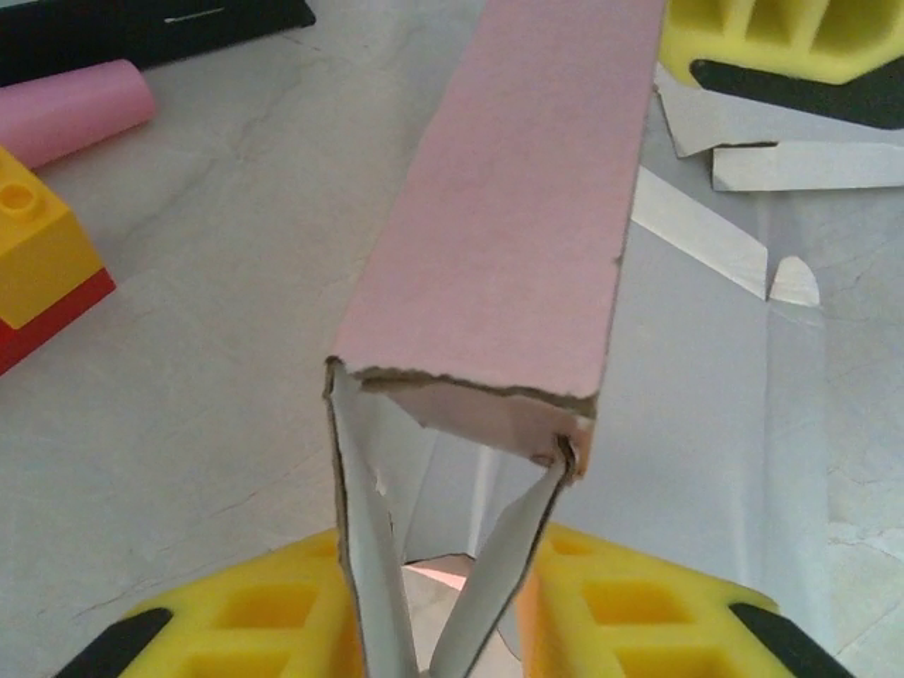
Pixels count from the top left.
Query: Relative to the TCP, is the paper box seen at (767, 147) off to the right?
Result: yep
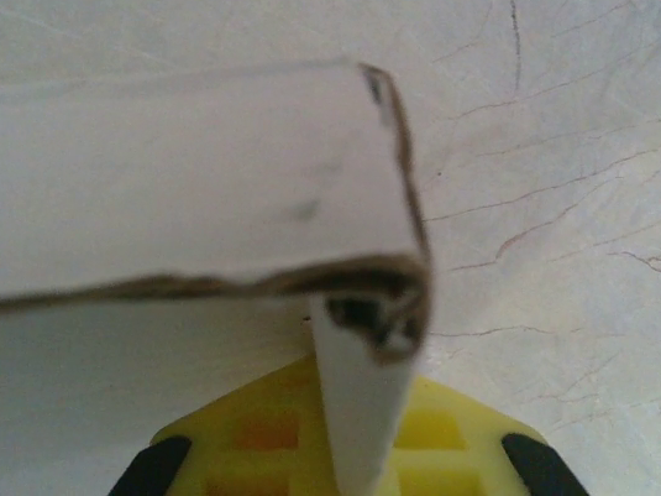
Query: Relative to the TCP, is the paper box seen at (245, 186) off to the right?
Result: nope
